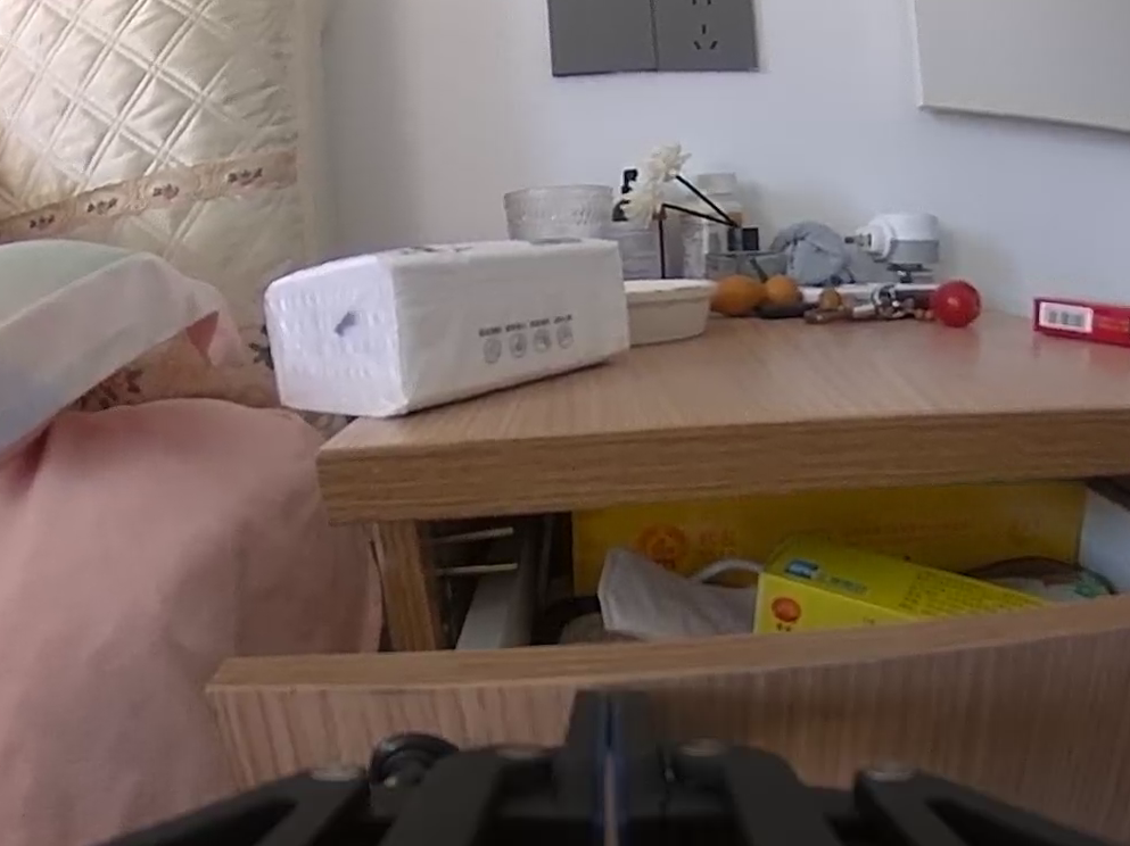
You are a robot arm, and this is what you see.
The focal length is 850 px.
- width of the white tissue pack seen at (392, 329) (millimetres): 56
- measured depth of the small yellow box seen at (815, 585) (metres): 0.30
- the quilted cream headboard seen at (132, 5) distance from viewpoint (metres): 0.45
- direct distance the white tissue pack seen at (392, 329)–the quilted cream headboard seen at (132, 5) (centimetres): 44
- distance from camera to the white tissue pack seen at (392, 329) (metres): 0.28
